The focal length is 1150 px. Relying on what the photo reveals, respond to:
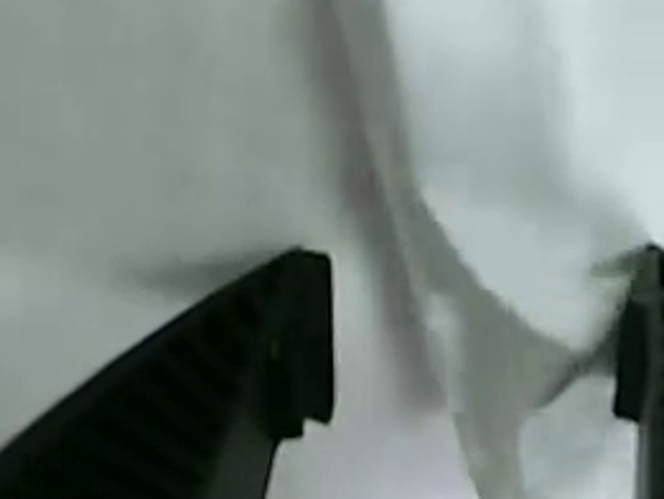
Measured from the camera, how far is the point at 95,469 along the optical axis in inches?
3.93

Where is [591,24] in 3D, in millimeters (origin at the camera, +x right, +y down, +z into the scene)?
(26, -23, 115)

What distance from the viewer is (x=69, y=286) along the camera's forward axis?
0.432 ft

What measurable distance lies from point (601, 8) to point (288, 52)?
0.032m

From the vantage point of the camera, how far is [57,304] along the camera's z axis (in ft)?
0.437

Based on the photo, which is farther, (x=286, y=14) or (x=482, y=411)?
(x=482, y=411)

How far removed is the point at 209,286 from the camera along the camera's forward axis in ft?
0.434

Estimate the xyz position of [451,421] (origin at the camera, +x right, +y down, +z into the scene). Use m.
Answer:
(0.015, 0.021, 0.145)

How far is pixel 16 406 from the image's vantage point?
0.467 feet

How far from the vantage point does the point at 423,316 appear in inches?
5.27

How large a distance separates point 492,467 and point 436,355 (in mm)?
18

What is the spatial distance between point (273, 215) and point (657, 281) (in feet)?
0.138

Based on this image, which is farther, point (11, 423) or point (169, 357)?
point (11, 423)

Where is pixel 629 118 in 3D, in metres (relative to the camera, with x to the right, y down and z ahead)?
(0.032, -0.014, 0.120)

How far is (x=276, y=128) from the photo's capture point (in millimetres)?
121

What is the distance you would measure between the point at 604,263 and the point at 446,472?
0.126 ft

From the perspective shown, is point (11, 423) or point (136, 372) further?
point (11, 423)

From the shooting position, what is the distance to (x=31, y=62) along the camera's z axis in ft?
0.380

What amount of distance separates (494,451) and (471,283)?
25 millimetres

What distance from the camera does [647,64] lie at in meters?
0.118

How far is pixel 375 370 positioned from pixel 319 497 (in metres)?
0.023
